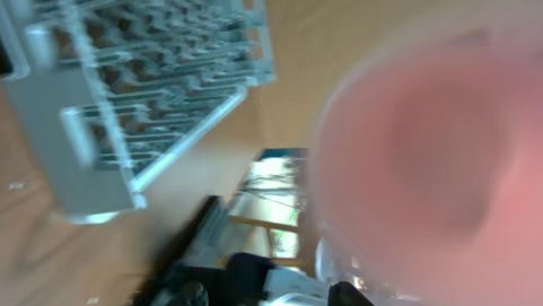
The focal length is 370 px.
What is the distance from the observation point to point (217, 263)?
26.66 inches

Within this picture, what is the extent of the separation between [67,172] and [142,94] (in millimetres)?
177

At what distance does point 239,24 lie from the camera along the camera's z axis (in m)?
0.721

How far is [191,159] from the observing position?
2.113 feet

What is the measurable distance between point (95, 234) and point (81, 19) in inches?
9.72

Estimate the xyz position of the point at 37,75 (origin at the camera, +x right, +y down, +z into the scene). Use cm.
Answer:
(-20.2, -6.7, 31.4)

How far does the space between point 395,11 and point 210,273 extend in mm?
650

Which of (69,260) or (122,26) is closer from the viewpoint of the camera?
(69,260)

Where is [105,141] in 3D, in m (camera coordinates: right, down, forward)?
(-0.155, -0.010, 0.340)

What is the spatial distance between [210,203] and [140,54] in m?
0.310

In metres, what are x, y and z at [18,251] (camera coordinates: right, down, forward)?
(-0.239, 0.093, 0.335)

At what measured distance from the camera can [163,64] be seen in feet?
1.785

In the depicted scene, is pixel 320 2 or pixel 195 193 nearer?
pixel 195 193

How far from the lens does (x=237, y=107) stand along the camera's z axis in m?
0.850

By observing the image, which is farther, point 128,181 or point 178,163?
point 178,163

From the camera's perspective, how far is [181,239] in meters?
0.599

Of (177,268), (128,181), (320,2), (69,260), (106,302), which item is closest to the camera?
(128,181)

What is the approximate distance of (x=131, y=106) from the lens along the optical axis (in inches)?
18.58

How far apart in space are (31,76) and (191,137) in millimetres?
255

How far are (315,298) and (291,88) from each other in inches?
23.01

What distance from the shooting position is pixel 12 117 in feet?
1.108

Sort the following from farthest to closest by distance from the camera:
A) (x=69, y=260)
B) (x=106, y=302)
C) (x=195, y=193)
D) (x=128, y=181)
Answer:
1. (x=195, y=193)
2. (x=106, y=302)
3. (x=69, y=260)
4. (x=128, y=181)

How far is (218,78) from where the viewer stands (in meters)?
0.651
